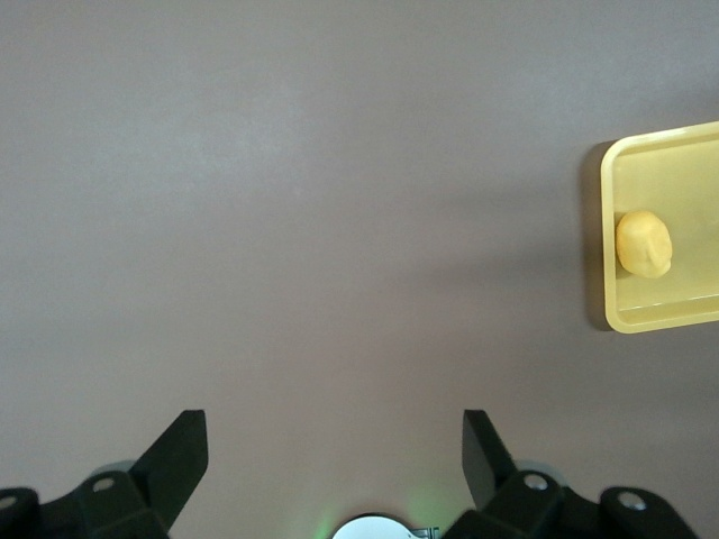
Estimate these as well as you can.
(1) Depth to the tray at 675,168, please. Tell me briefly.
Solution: Its depth is about 564 mm.
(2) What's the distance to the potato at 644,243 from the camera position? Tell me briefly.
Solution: Close to 552 mm.
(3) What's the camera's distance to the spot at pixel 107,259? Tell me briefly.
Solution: 605 mm.
